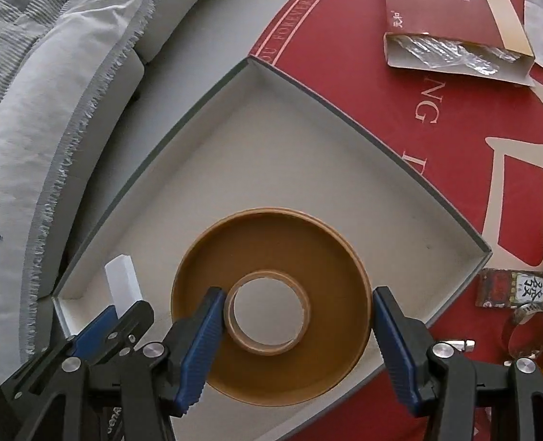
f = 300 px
Operator: Relative to the camera, is the red round table at pixel (439, 148) nearer than the red packet at pixel (521, 289)?
A. No B. Yes
Robot: A.
Operator: How much distance separates the camera from the large brown tape roll at pixel (276, 361)?
A. 6.8cm B. 11.2cm
Robot: B.
Operator: From the red packet at pixel (521, 289), how far is the large brown tape roll at pixel (276, 361)?
A. 8.8cm B. 14.2cm C. 3.4cm D. 5.4cm
Robot: B.
Operator: Which is nearer to us in this shot, the spot at pixel (316, 12) or the spot at pixel (322, 376)?
A. the spot at pixel (322, 376) B. the spot at pixel (316, 12)
Robot: A.
Operator: How far into the scene is the spot at pixel (225, 356), counting from the camera?
A. 11.7cm B. 5.5cm
Robot: A.
Operator: Does the spot at pixel (461, 243) appear closer to the camera than the spot at pixel (295, 332) in this picture?
A. No B. Yes
Robot: B.
